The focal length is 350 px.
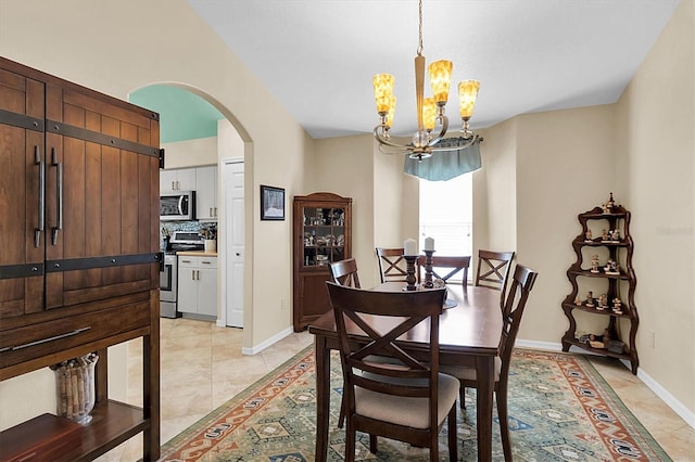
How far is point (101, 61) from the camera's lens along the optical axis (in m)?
2.04

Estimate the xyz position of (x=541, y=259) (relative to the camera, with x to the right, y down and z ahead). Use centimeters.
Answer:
(197, 29, 358)

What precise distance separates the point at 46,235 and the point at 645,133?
3.88 m

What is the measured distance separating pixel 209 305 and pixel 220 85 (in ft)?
9.27

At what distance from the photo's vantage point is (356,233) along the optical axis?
4.44 m

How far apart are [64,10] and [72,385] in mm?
1931

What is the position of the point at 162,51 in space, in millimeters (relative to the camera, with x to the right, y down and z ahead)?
(-1286, -1248, 2449)

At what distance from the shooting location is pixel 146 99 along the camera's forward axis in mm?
4215

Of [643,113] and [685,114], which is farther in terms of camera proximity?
[643,113]

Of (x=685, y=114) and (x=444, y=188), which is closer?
(x=685, y=114)

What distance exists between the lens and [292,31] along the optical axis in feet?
9.12

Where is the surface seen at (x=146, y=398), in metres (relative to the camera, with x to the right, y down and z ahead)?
(-1.03, 0.86, 1.81)

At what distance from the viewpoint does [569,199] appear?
3.49 metres

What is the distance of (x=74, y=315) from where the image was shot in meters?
1.49

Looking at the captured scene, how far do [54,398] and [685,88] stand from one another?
13.4 ft

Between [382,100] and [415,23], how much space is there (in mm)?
911

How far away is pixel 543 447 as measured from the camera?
1966mm

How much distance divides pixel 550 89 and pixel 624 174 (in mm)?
1022

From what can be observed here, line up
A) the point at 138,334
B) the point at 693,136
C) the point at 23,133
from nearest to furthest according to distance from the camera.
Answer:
the point at 23,133, the point at 138,334, the point at 693,136

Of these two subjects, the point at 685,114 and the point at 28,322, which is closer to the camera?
the point at 28,322

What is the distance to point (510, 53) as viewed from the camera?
2.77 meters

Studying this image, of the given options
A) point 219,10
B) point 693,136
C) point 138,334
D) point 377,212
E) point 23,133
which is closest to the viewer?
point 23,133

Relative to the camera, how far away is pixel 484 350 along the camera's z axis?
1411 mm
